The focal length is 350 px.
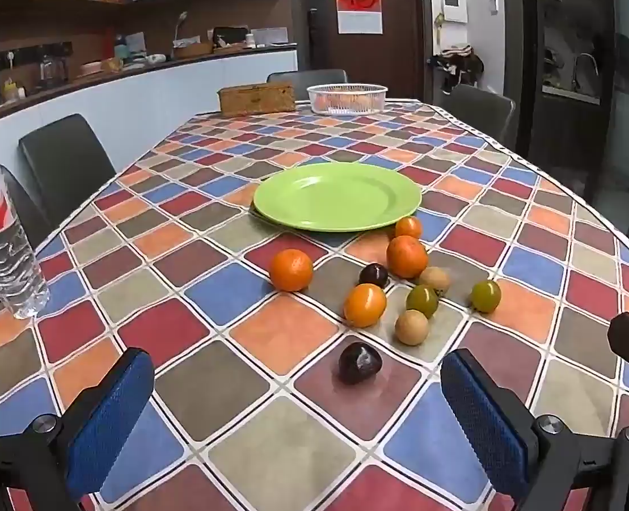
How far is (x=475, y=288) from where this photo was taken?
0.279 meters

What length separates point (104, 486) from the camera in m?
0.154

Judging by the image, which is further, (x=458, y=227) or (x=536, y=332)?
(x=458, y=227)

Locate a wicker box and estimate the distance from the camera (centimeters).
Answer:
(256, 97), 105.6 centimeters

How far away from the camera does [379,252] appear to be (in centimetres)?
36.2

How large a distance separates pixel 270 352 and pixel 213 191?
1.137 feet

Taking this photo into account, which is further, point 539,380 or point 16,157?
point 16,157

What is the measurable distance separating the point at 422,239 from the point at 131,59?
8.096 ft

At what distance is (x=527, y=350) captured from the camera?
0.235 meters

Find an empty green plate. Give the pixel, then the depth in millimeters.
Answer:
(336, 194), 476 millimeters

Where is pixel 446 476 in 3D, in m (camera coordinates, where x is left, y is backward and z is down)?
(-0.079, -0.164, 0.128)

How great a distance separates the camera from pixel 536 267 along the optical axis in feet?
1.068

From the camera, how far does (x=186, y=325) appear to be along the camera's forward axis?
11.06 inches

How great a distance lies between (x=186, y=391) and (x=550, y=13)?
10.483ft

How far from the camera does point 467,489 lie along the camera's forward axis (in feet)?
0.507

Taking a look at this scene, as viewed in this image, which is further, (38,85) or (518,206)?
(38,85)

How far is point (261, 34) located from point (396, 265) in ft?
7.365

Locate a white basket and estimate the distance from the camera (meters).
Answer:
(345, 97), 0.967 meters

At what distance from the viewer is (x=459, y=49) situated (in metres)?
1.926

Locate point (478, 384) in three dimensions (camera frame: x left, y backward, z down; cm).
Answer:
(-4.6, -8.4, 3.6)
